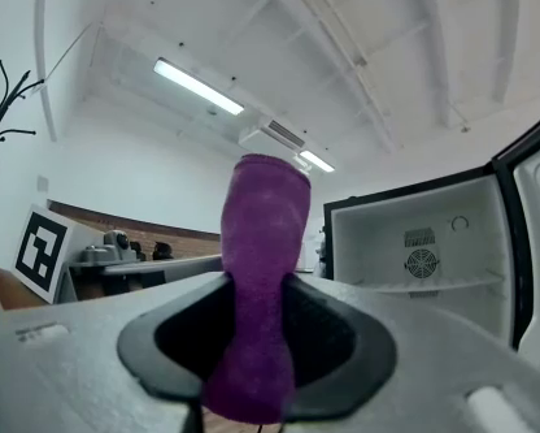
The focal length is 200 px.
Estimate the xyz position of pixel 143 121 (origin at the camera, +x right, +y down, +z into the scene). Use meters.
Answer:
(-2.308, -1.624, 2.865)

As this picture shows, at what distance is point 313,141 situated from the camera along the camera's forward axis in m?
4.075

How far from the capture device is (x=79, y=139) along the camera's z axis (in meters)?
2.139

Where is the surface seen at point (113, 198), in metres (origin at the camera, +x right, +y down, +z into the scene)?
(-2.446, -0.182, 2.581)

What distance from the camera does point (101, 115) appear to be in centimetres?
234.8

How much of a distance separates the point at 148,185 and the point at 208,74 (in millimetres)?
2057

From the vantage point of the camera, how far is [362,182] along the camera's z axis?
190.81 inches

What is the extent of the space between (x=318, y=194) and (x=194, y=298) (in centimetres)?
558.0

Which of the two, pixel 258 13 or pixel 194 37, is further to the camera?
pixel 194 37

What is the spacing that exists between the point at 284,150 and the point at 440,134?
12.145 feet

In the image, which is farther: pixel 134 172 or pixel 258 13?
pixel 134 172

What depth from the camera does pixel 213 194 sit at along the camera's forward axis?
12.619 ft

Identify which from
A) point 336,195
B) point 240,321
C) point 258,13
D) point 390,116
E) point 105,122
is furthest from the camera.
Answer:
point 336,195

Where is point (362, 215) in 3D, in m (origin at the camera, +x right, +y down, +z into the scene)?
(0.254, 0.003, 0.518)

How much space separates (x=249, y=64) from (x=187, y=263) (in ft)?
9.848

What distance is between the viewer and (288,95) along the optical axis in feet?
9.247

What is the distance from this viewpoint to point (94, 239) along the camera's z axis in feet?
0.507

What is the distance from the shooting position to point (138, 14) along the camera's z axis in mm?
1315

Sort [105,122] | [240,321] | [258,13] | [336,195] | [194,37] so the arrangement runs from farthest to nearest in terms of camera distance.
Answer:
[336,195]
[105,122]
[194,37]
[258,13]
[240,321]

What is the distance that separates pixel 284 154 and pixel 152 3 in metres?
3.107

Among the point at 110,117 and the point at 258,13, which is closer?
the point at 258,13

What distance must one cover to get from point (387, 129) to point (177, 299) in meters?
4.595

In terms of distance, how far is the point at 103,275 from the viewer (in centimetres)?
12.8
